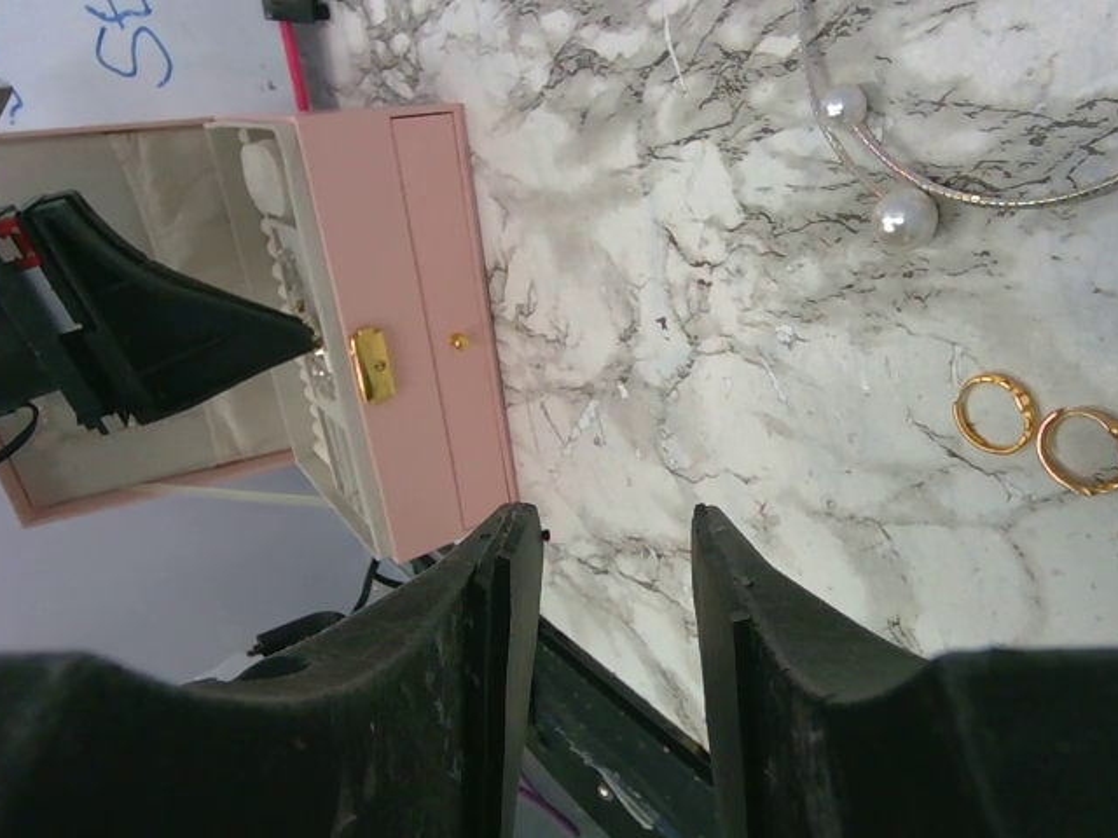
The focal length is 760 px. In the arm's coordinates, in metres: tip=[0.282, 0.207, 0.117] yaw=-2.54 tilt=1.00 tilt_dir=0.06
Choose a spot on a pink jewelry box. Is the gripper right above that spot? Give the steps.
Pink jewelry box: pixel (381, 411)
Going straight down, the gripper lands at: (927, 397)
Error right in the image ≈ -0.252 m
Error up in the image ≈ -0.070 m
Image right, in the arm's axes = (cos(yaw), sin(yaw)) = (cos(-2.54), sin(-2.54)) = (-0.824, -0.566)
Image up, in the arm's axes = (-sin(yaw), cos(yaw)) = (0.566, -0.824)
Move = error right * image right + error up * image up = -0.252 * (-0.824, -0.566) + (-0.070) * (0.566, -0.824) = (0.168, 0.200) m
Goal = tip + move = (0.282, 0.207) + (0.168, 0.200) = (0.450, 0.407) m
Length of the move = sqrt(0.168^2 + 0.200^2) = 0.261 m
Lined up (within 0.02 m)? 0.261 >= 0.02, so no
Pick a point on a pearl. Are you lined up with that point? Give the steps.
Pearl: pixel (905, 217)
Going straight down, the gripper lands at: (927, 397)
Error right in the image ≈ -0.005 m
Error up in the image ≈ 0.048 m
Image right, in the arm's axes = (cos(yaw), sin(yaw)) = (cos(-2.54), sin(-2.54)) = (-0.824, -0.566)
Image up, in the arm's axes = (-sin(yaw), cos(yaw)) = (0.566, -0.824)
Move = error right * image right + error up * image up = -0.005 * (-0.824, -0.566) + 0.048 * (0.566, -0.824) = (0.031, -0.037) m
Goal = tip + move = (0.282, 0.207) + (0.031, -0.037) = (0.313, 0.170) m
Length of the move = sqrt(0.031^2 + (-0.037)^2) = 0.048 m
Lined up (within 0.02 m)? 0.048 >= 0.02, so no
